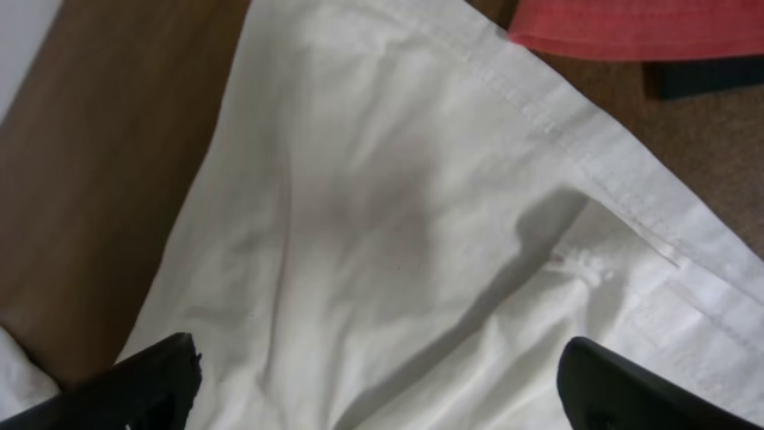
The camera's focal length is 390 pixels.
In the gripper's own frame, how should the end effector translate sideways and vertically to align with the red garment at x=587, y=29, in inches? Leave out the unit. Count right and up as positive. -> (+3.0, +2.9)
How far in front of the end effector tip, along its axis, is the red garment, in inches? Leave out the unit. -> 3.3
